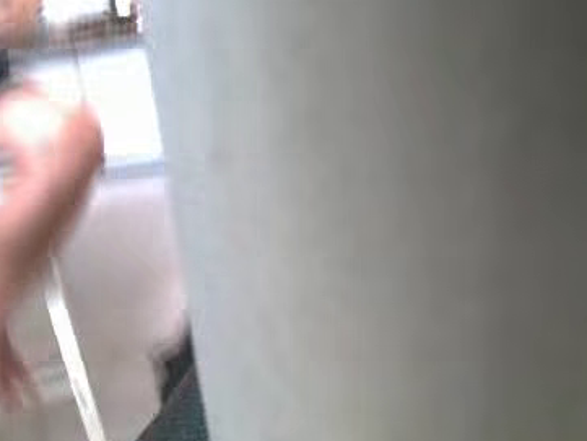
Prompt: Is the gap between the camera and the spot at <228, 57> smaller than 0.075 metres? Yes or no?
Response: yes

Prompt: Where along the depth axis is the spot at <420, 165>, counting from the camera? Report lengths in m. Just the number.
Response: 0.046

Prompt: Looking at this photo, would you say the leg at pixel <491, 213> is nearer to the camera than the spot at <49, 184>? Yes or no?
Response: yes

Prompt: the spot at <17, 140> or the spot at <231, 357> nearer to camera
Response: spot at <231, 357>

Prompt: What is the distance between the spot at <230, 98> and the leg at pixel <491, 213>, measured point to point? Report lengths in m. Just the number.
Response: 0.022

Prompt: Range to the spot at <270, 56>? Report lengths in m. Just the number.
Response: 0.048

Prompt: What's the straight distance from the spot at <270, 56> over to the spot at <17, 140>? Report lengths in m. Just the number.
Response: 1.015

